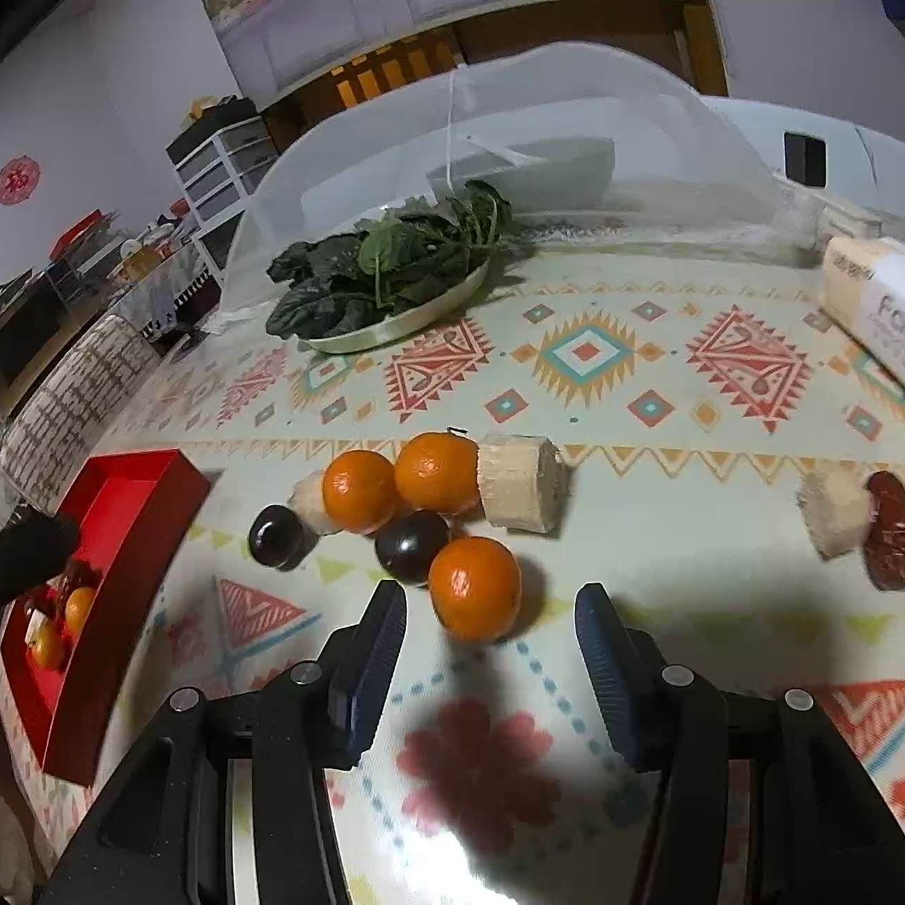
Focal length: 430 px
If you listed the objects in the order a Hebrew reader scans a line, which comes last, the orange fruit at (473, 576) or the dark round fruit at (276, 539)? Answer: the dark round fruit
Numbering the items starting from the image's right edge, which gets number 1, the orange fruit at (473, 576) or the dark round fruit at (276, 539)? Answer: the orange fruit
